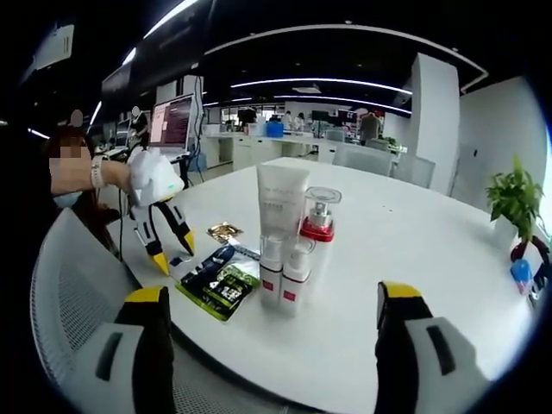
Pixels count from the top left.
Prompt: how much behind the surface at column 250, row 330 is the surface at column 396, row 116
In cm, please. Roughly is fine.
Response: Approx. 387cm.

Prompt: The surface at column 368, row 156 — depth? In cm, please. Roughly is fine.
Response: Approx. 113cm.

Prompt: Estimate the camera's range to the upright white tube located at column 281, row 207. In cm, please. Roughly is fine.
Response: Approx. 20cm.

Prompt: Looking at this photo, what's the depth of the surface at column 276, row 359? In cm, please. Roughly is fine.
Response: Approx. 16cm.

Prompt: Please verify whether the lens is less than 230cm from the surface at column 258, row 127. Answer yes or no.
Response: No.

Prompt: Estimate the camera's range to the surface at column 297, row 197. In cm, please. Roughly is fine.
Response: Approx. 19cm.

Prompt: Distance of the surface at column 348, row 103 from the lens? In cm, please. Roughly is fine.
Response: Approx. 453cm.

